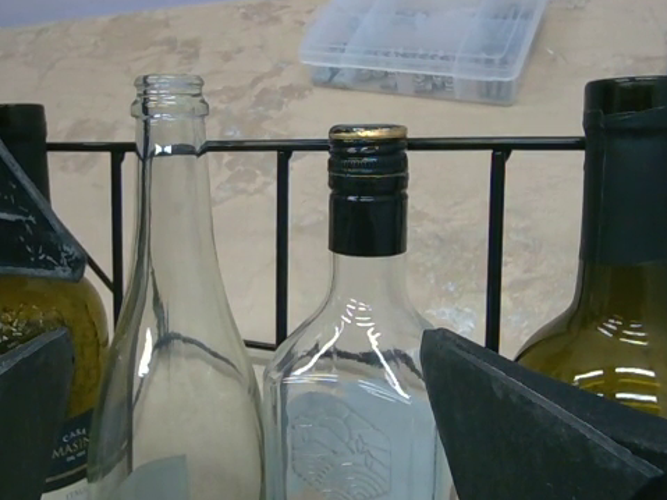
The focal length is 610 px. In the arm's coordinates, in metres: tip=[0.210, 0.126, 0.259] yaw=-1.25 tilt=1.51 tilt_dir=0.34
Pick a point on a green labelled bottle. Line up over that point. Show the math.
Green labelled bottle: pixel (13, 307)
Spot straight below the gripper: (329, 467)
Offset right in the picture: about -0.137 m
Offset up in the picture: about 0.082 m
Picture right, in the arm's axes = (cos(yaw), sin(yaw)) = (cos(-1.25), sin(-1.25)) = (0.315, -0.949)
Picture up, in the arm's axes = (-sin(yaw), cos(yaw)) = (0.949, 0.315)
Move = offset right * picture right + offset up * picture up = -0.137 * (0.315, -0.949) + 0.082 * (0.949, 0.315) = (0.035, 0.156) m
New position = tip + move = (0.210, 0.126) + (0.035, 0.156) = (0.245, 0.282) m
Distance to move = sqrt(0.035^2 + 0.156^2) = 0.160 m
Already lined up (within 0.02 m)? 0.160 >= 0.02, so no
